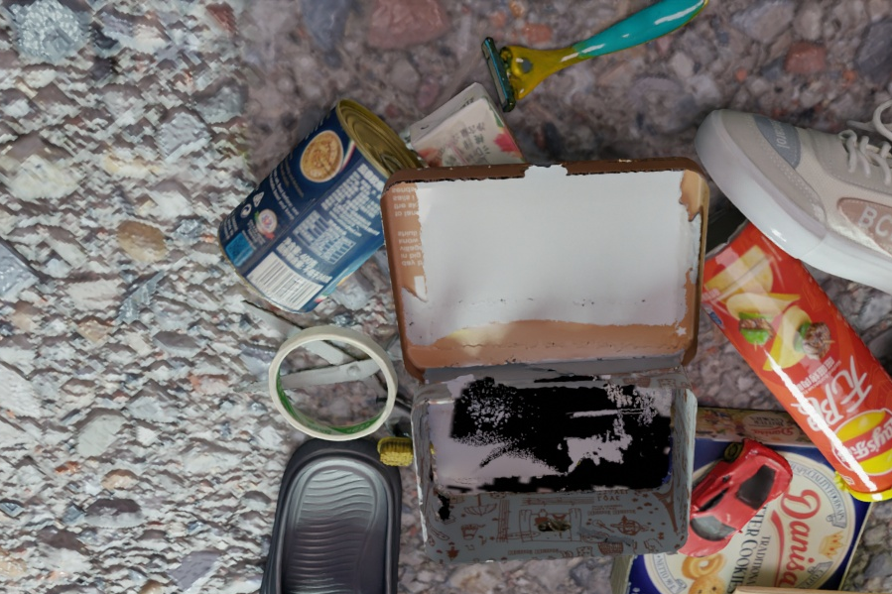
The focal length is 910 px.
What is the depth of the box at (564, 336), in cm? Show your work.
Opposite edges: (544, 165), (544, 558)
True size ≈ 24.1 cm
Size in the image = 558 − 165 = 393 px
Depth = focal length × true size ÷ size in the image = 910 × 24.1 ÷ 393 = 55.8 cm
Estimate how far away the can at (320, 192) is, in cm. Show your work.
Opposite edges: (397, 134), (249, 287)
True size ≈ 12.6 cm
Size in the image = √((397 − 249)² + (287 − 134)²) = 213 px
Depth = focal length × true size ÷ size in the image = 910 × 12.6 ÷ 213 = 53.8 cm
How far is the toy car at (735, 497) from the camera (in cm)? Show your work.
Opposite edges: (678, 551), (782, 456)
True size ≈ 10.1 cm
Size in the image = √((782 − 678)² + (551 − 456)²) = 141 px
Depth = focal length × true size ÷ size in the image = 910 × 10.1 ÷ 141 = 65.2 cm
